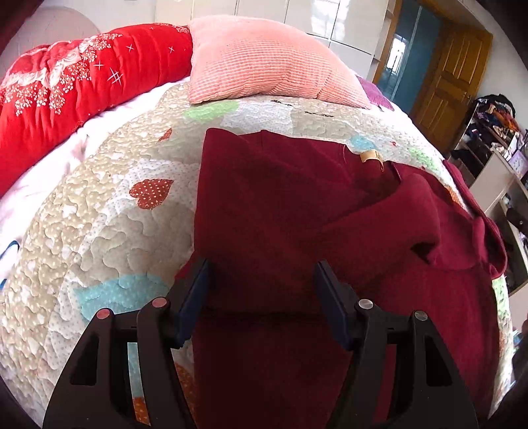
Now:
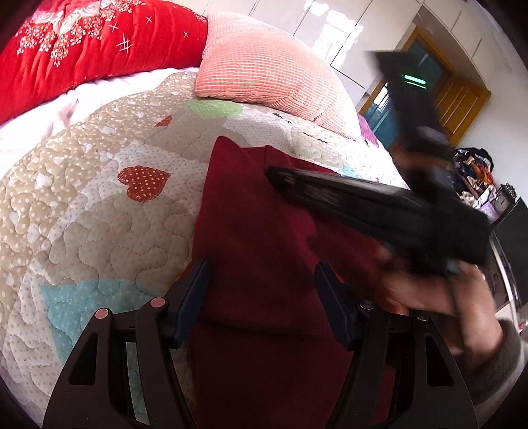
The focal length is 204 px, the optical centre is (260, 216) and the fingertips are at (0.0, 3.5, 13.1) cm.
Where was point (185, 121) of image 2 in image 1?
[184, 129]
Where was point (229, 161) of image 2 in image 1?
[221, 155]
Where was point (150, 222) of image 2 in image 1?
[158, 225]
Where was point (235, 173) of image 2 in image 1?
[227, 164]
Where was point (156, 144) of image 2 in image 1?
[159, 157]
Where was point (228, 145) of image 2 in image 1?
[218, 141]
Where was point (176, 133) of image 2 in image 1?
[176, 143]
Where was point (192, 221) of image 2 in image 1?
[193, 218]
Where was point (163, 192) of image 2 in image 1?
[168, 197]
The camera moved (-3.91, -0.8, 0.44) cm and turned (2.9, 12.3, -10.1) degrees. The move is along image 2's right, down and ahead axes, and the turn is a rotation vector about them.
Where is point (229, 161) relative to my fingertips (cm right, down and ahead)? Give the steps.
Match in image 1: (221, 155)
Lens distortion: small
Without the rotation = (221, 155) rotated by (-2.9, -12.3, 10.1) degrees = (185, 153)
Disparity in x = 185 - 229 = -44 px
Pixels from centre = 185 - 260 = -75 px
Depth = (focal length × move right - pixels from centre × move ahead) / disparity = (204 × (-3.91) - (-75) × 0.44) / (-44) = (-797.64 - (-33)) / (-44) = -764.64 / (-44) = 17.4 cm
Right of the camera ≈ -2.8 cm
Down from the camera ≈ -4.8 cm
From the fingertips = (right, down, depth) - fingertips = (-2.8, -4.8, 17.4) - (0.0, 3.5, 13.1) = (-2.8, -8.3, 4.3) cm
Is that point where the fingertips would close? no
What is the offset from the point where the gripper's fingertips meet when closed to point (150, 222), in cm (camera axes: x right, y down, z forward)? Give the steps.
Match in image 1: (158, 225)
Lens distortion: noticeable, but triangulation still works here
Without the rotation = (158, 225) rotated by (-2.9, -12.3, 10.1) degrees = (95, 212)
Disparity in x = 95 - 150 = -55 px
Pixels from centre = 95 - 260 = -165 px
Depth = (focal length × move right - pixels from centre × move ahead) / disparity = (204 × (-3.91) - (-165) × 0.44) / (-55) = (-797.64 - (-72.6)) / (-55) = -725.04 / (-55) = 13.2 cm
Right of the camera ≈ -7.9 cm
Down from the camera ≈ 0.5 cm
From the fingertips = (right, down, depth) - fingertips = (-7.9, 0.5, 13.2) - (0.0, 3.5, 13.1) = (-7.9, -3.0, 0.1) cm
Is that point where the fingertips would close? no
